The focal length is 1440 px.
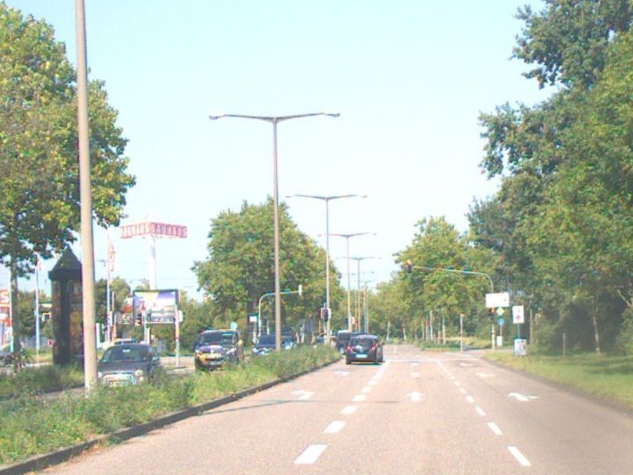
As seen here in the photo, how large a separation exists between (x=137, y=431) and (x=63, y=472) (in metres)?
6.11

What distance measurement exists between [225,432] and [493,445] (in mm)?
5007

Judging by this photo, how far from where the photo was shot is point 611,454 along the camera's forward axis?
20021 mm

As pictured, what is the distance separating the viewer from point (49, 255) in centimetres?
5679

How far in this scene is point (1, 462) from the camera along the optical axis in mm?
16448

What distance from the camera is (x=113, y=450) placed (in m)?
20.6

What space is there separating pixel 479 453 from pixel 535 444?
1.91m

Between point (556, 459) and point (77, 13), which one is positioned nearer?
point (556, 459)

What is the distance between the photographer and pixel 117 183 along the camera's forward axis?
55269 mm

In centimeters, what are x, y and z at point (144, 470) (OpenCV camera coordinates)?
(-208, 270, 1755)

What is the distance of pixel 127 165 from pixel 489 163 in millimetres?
30105

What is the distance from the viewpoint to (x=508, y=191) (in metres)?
78.2

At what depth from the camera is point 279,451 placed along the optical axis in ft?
67.9

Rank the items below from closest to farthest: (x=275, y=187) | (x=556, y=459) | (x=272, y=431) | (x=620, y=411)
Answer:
(x=556, y=459) < (x=272, y=431) < (x=620, y=411) < (x=275, y=187)

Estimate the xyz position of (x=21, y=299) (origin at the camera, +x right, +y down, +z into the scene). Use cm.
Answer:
(-1090, 222, 5427)

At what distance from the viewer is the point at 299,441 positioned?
22.6 meters

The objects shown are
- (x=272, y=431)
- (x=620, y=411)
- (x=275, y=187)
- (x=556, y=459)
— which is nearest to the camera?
(x=556, y=459)

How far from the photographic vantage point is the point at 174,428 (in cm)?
2566

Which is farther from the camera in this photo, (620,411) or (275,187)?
(275,187)

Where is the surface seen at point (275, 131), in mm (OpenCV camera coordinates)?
(-1607, -4079, 59043)

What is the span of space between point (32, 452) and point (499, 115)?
204 feet

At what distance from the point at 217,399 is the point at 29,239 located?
77.2 ft

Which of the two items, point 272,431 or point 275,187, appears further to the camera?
point 275,187
